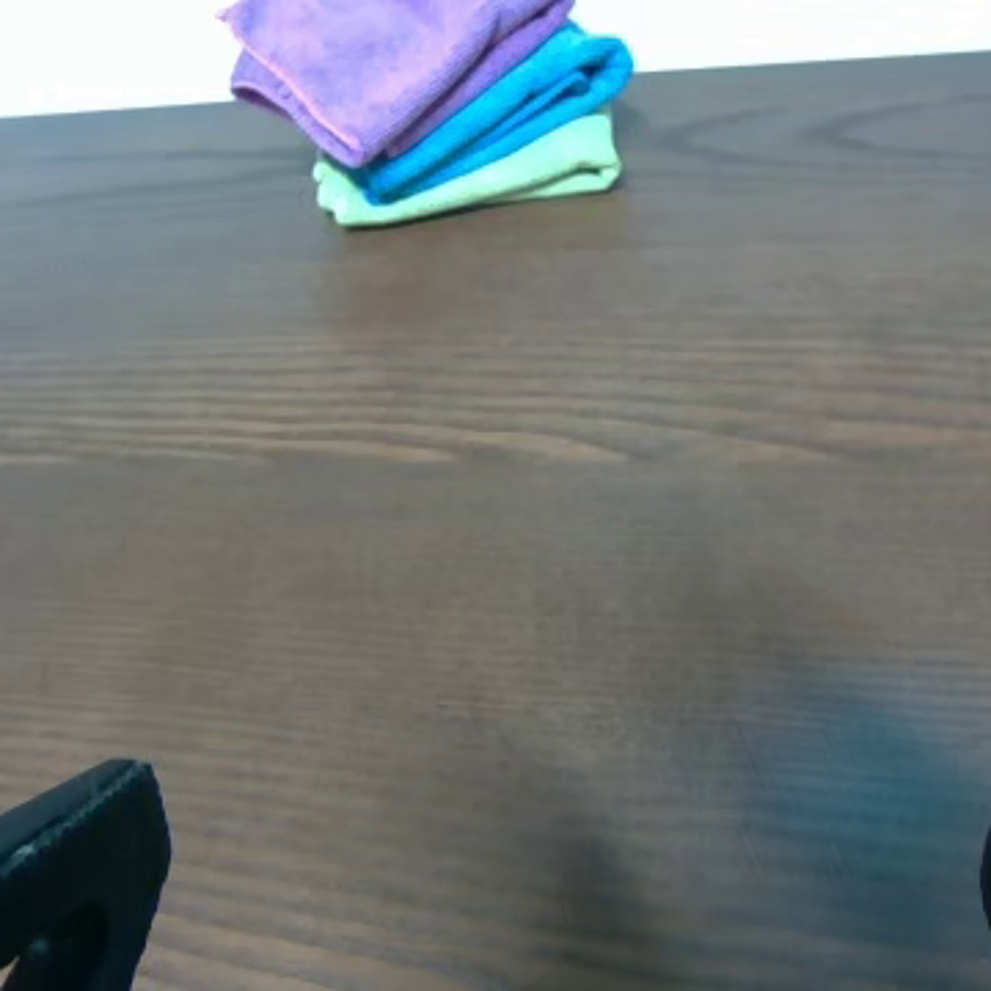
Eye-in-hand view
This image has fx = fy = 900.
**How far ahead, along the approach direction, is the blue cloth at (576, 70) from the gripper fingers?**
16.5 inches in the pointing direction.

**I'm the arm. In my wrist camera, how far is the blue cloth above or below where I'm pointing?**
Target offset 2.7 inches up.

